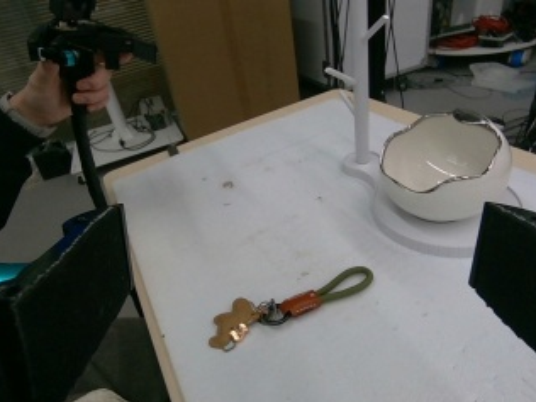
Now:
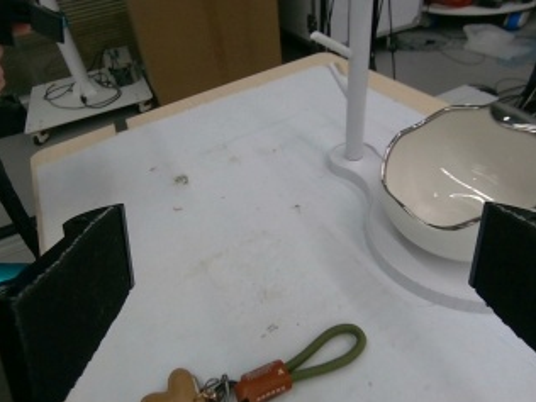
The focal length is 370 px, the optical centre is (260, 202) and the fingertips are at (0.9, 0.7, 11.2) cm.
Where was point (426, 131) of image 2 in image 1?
[412, 133]
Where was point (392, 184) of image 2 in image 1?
[389, 170]
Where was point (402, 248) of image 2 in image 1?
[400, 218]
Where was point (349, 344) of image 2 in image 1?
[361, 279]
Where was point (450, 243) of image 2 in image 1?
[430, 204]
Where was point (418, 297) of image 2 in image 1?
[412, 250]
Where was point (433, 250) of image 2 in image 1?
[422, 214]
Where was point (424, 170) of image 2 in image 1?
[414, 163]
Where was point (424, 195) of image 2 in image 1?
[415, 179]
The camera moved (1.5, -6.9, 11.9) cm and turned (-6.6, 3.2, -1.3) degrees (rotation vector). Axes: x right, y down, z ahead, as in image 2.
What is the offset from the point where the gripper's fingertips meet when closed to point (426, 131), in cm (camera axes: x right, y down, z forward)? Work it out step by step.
In image 1: (412, 133)
Lens distortion: small
Corrected for the turn = (412, 133) rotated by (6.6, -3.2, 1.3) degrees = (394, 93)
Parallax in y = 93 - 131 = -38 px
Pixels from centre = 93 - 202 = -109 px
Depth = (focal length · move down - pixels from centre · move ahead) / parallax = (370 · (-6.9) - (-109) · 11.9) / (-38) = (-2553 - (-1297.1)) / (-38) = -1255.9 / (-38) = 33.1 cm
Right of the camera = (x - centre x) · depth / focal length = (426 - 260) · 33.1 / 370 = 14.9 cm
Down from the camera = (y - centre y) · depth / focal length = (131 - 202) · 33.1 / 370 = -6.4 cm
Offset = (right, down, depth) - fingertips = (14.9, -6.4, 33.1) - (0.9, 0.7, 11.2) = (14.0, -7.1, 21.9) cm
Between the fingers? no
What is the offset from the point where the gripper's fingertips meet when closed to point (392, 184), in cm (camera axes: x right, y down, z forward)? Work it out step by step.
In image 1: (389, 170)
Lens distortion: small
Corrected for the turn = (389, 170) rotated by (6.6, -3.2, 1.3) degrees = (369, 130)
Parallax in y = 130 - 184 = -54 px
Pixels from centre = 130 - 202 = -72 px
Depth = (focal length · move down - pixels from centre · move ahead) / parallax = (370 · (-6.9) - (-72) · 11.9) / (-54) = (-2553 - (-856.8)) / (-54) = -1696.2 / (-54) = 31.4 cm
Right of the camera = (x - centre x) · depth / focal length = (392 - 260) · 31.4 / 370 = 11.2 cm
Down from the camera = (y - centre y) · depth / focal length = (184 - 202) · 31.4 / 370 = -1.5 cm
Offset = (right, down, depth) - fingertips = (11.2, -1.5, 31.4) - (0.9, 0.7, 11.2) = (10.3, -2.2, 20.2) cm
Between the fingers? no
